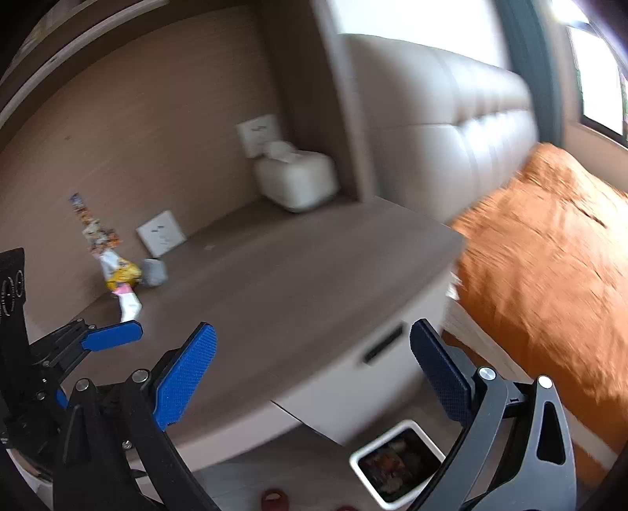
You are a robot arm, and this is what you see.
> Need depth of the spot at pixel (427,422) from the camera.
69.4 centimetres
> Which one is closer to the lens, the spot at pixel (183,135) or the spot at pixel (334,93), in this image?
the spot at pixel (334,93)
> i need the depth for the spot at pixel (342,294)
27.6 centimetres
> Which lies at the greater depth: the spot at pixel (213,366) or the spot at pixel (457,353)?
the spot at pixel (213,366)
